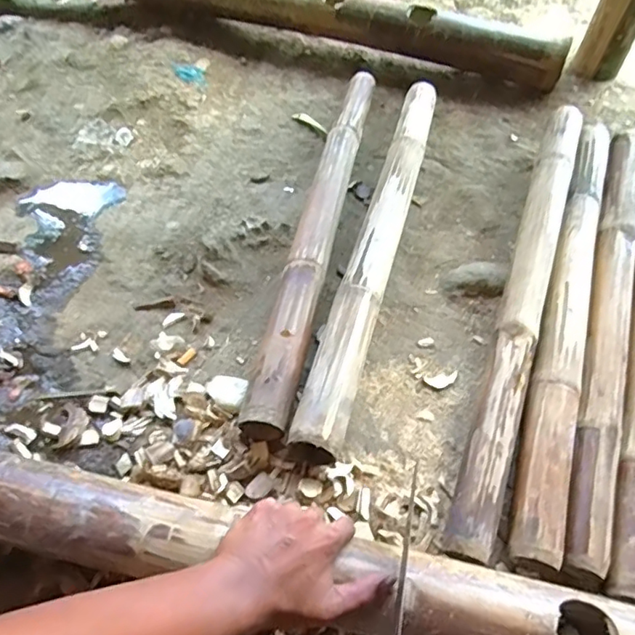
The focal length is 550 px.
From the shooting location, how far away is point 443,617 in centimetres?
44.1

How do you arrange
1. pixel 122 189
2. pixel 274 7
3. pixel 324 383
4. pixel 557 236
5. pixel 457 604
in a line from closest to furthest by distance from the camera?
pixel 457 604 < pixel 324 383 < pixel 557 236 < pixel 122 189 < pixel 274 7

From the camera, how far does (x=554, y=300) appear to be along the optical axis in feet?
2.13

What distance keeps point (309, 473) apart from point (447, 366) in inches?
8.46

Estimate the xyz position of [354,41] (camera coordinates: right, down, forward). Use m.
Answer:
(0.066, -0.497, 0.981)

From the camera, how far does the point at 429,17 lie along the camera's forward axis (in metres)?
0.92

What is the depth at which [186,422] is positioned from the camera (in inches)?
23.43

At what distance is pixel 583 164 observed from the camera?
0.77 meters

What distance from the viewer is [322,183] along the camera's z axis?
0.76 m

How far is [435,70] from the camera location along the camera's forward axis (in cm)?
100.0

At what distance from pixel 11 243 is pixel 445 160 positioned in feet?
2.16

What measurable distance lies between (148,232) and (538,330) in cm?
53.1

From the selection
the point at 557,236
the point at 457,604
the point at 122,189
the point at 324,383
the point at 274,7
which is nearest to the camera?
the point at 457,604

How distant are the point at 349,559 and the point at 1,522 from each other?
1.004 ft

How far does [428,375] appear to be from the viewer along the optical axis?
647 millimetres

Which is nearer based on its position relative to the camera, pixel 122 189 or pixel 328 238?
pixel 328 238

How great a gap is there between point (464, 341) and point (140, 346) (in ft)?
1.30

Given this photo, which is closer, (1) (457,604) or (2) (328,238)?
(1) (457,604)

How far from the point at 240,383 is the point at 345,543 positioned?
22.2 centimetres

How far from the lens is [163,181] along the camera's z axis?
2.721ft

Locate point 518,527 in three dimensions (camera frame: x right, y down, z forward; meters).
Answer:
(0.190, 0.199, 0.517)

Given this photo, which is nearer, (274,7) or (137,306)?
(137,306)

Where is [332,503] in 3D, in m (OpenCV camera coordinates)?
(0.015, 0.187, 0.551)
